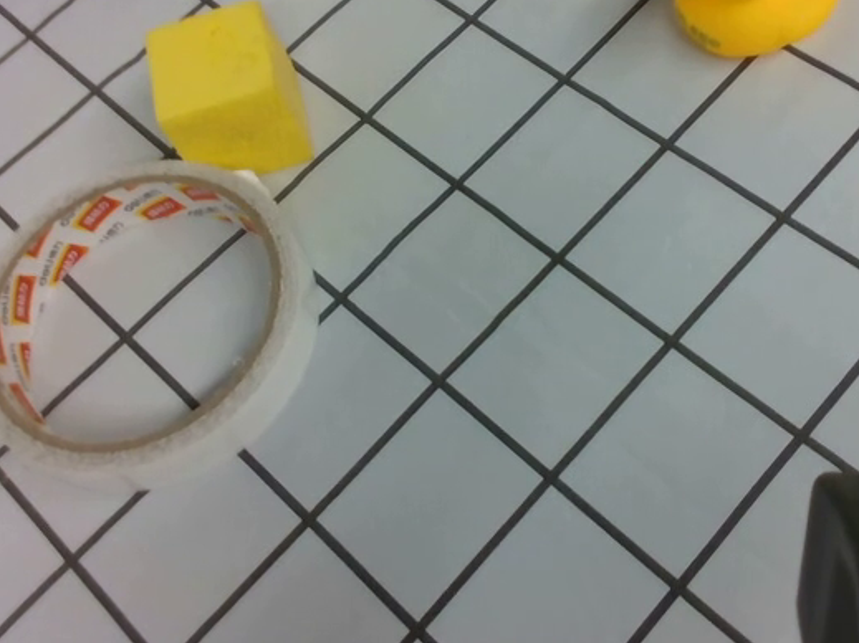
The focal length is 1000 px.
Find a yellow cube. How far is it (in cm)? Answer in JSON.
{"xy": [229, 106], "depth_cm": 27.2}
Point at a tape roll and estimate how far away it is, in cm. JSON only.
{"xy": [166, 189], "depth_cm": 28.5}
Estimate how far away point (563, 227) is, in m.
0.278
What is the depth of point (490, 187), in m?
0.287
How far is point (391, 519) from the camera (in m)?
0.247
